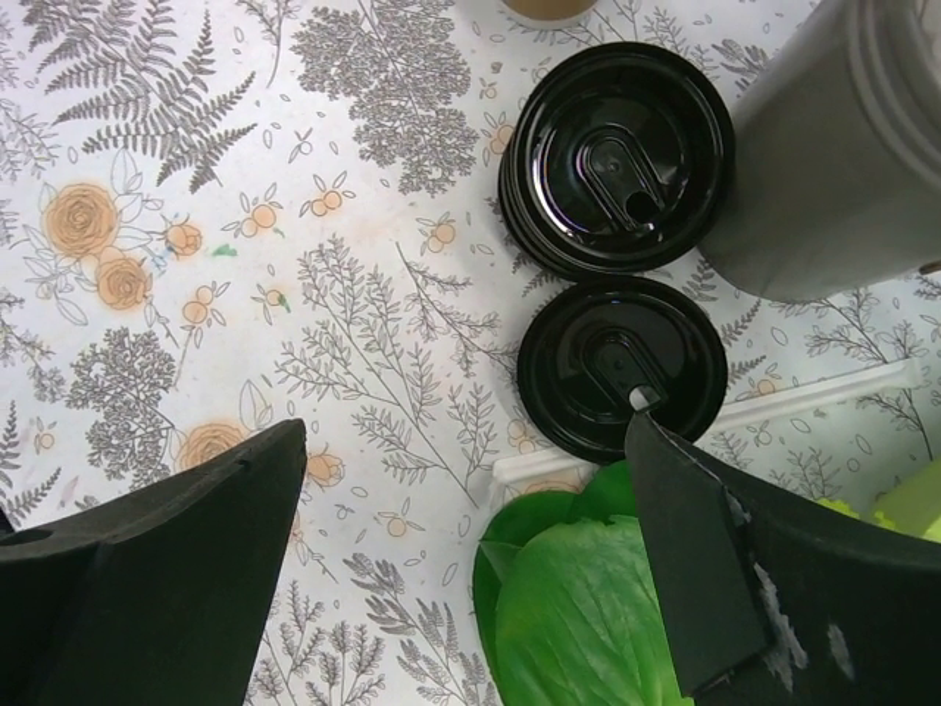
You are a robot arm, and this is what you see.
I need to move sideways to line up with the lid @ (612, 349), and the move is 66 millimeters to the right.
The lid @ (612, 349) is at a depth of 267 millimeters.
